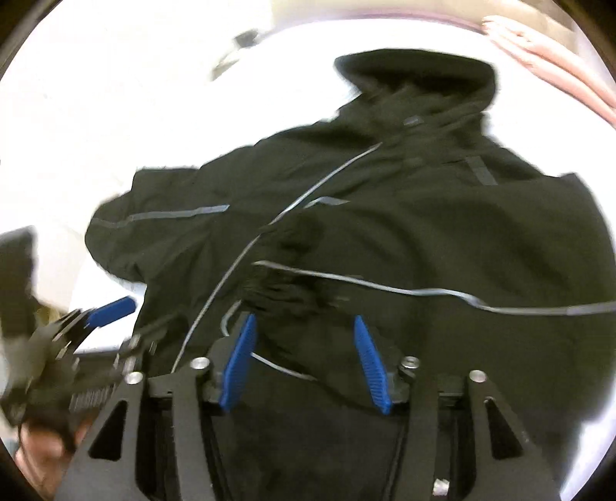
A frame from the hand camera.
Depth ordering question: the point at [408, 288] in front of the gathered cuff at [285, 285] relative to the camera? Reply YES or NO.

YES

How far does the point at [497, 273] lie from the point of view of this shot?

16.3 centimetres from the camera.

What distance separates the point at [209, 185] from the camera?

Approximately 29.5 centimetres.

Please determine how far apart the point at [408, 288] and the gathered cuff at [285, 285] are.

My estimate is 10.9 centimetres.

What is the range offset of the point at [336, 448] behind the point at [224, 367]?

About 6.8 centimetres.

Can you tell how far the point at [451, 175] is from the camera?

Depth: 21.1 centimetres.

